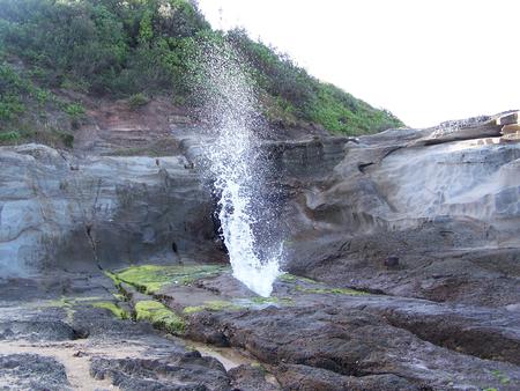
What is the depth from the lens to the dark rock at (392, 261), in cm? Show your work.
Opposite edges: (383, 261), (399, 261)
Actual size across the line of sight ≈ 24.2 cm
Size in pixels = 399 − 383 = 16 px
Focal length ≈ 650 px
Depth = focal length × actual size / size in pixels = 650 × 24.2 / 16 = 983.1 cm
